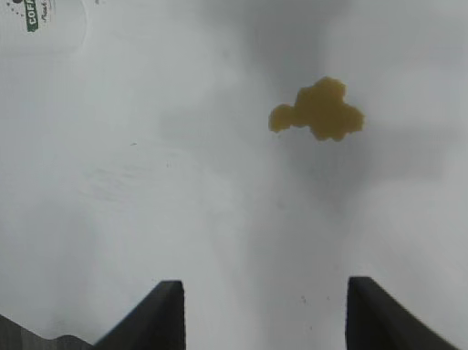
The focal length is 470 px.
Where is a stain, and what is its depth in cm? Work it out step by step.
Location: (319, 108)
Edges: (300, 90), (326, 140)
Size in pixels = sqrt((326 - 300)**2 + (140 - 90)**2) = 56 px
True size ~ 3.8 cm
Distance = focal length * true size / size in pixels = 470 * 3.8 / 56 = 31.9 cm
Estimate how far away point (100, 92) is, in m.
0.40
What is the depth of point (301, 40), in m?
0.30
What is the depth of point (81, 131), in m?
0.42
